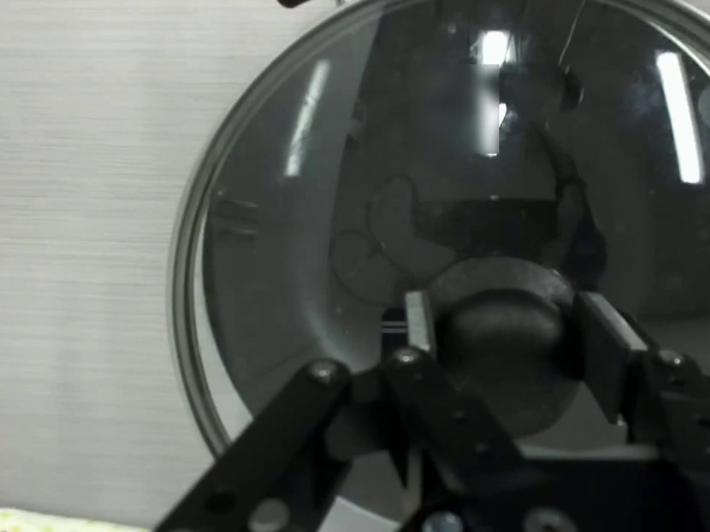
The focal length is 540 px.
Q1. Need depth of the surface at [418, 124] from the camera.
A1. approx. 203 mm

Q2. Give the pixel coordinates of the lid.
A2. [489, 222]

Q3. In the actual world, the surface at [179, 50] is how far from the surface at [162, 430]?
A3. approx. 253 mm

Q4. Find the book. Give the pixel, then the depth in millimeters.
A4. I'd need a view that shows the book, and this one doesn't.

